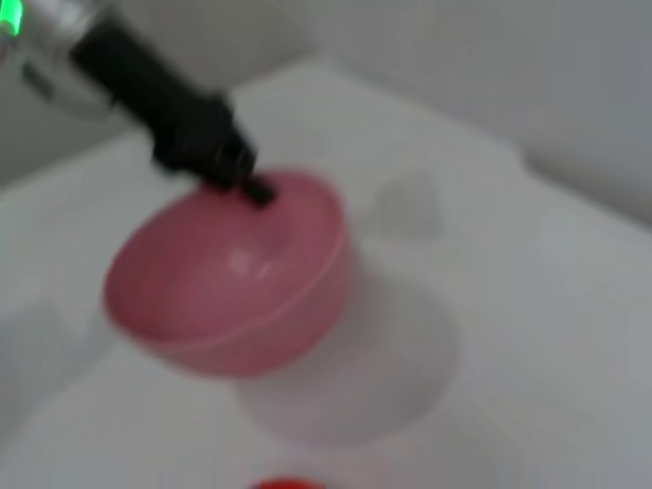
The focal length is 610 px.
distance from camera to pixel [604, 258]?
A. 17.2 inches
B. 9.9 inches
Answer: A
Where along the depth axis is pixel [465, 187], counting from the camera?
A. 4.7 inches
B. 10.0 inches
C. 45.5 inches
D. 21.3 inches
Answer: D
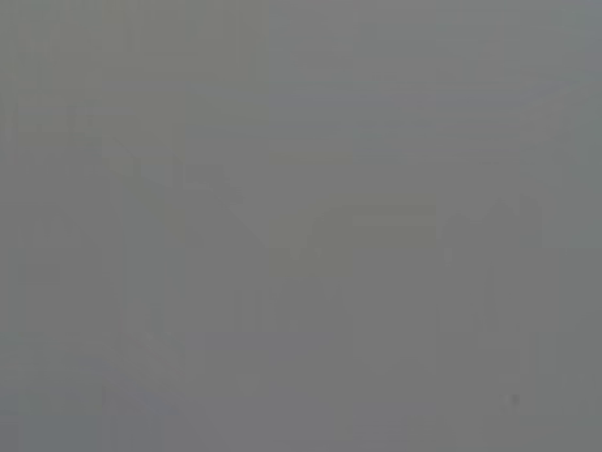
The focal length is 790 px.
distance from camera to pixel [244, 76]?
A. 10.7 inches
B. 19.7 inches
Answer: A
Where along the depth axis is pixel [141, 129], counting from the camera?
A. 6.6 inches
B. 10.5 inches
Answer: B
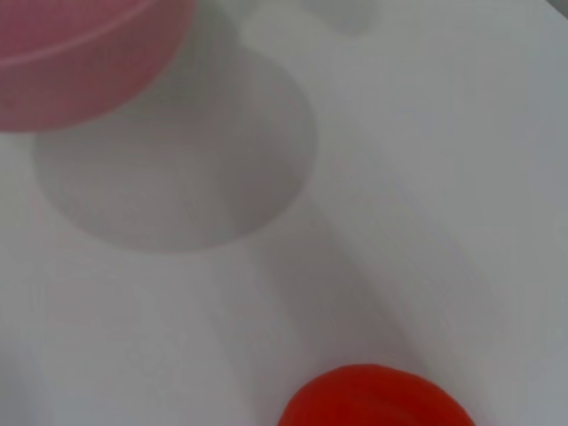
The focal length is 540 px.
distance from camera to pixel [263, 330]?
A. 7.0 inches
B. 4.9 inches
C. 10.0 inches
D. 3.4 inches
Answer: C
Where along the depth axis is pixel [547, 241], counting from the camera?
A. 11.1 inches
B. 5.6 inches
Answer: A
